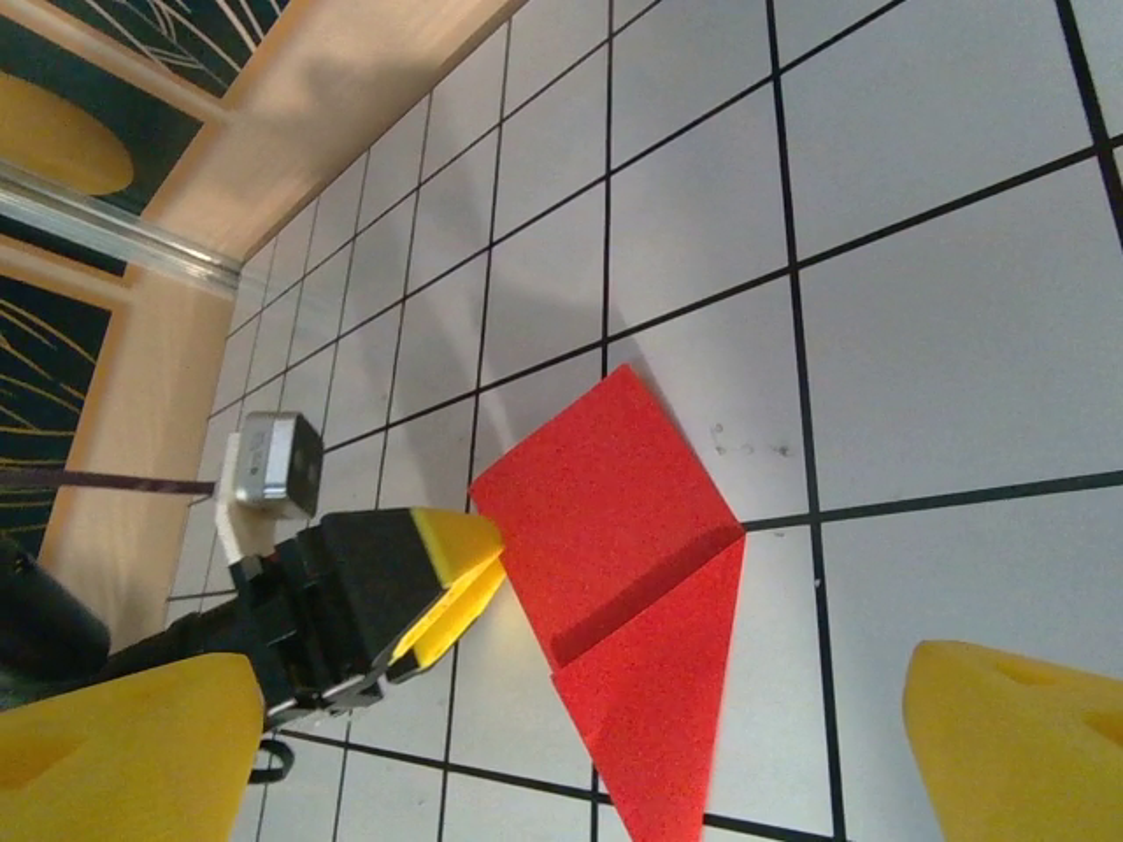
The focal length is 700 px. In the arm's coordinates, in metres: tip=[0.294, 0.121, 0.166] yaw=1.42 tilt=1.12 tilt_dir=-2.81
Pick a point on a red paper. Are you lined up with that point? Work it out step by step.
Red paper: pixel (622, 535)
Where the gripper would land if lowered straight down: (966, 722)
Gap right in the image: about -0.111 m
Gap up in the image: about 0.077 m
Image right, in the arm's axes = (cos(yaw), sin(yaw)) = (cos(1.42), sin(1.42)) = (0.150, 0.989)
Image up, in the arm's axes = (-sin(yaw), cos(yaw)) = (-0.989, 0.150)
Move = gap right * image right + gap up * image up = -0.111 * (0.150, 0.989) + 0.077 * (-0.989, 0.150) = (-0.093, -0.098) m
Target = tip + move = (0.294, 0.121) + (-0.093, -0.098) = (0.201, 0.023) m
Length of the move = sqrt((-0.093)^2 + (-0.098)^2) = 0.135 m
Lined up (within 0.02 m)? 0.135 >= 0.02, so no
